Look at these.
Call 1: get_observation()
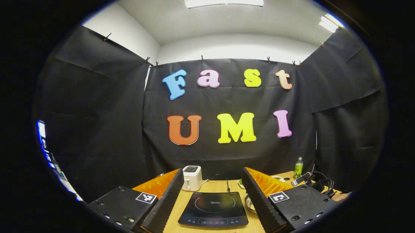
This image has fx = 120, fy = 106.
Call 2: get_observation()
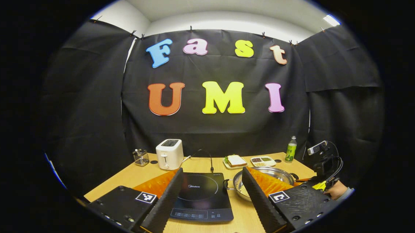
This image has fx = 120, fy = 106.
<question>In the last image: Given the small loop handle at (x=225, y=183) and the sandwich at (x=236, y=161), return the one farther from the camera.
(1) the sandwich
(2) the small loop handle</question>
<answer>(1)</answer>
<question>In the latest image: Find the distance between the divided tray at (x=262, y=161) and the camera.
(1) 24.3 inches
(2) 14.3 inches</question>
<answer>(1)</answer>
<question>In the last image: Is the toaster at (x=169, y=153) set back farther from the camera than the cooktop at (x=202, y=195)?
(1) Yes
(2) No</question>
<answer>(1)</answer>
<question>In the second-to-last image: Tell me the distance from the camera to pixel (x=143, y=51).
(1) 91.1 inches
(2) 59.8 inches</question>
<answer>(2)</answer>
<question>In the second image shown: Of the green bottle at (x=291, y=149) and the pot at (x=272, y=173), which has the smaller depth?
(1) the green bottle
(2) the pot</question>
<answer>(2)</answer>
